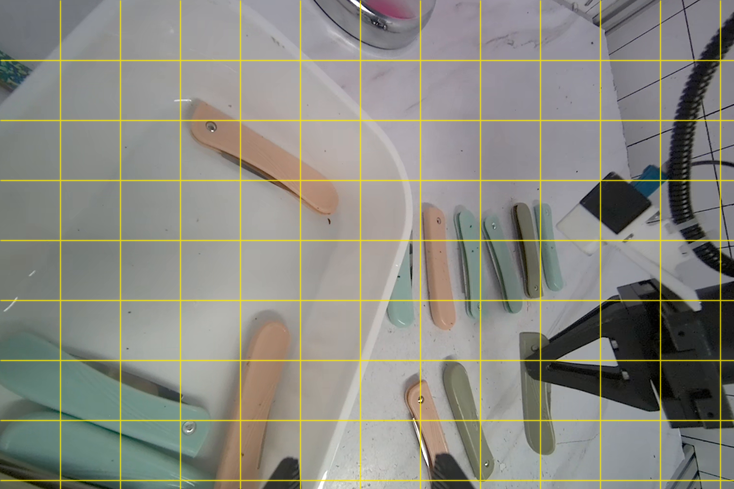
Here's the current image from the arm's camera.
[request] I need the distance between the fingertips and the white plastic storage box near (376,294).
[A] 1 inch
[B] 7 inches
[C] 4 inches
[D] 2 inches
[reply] C
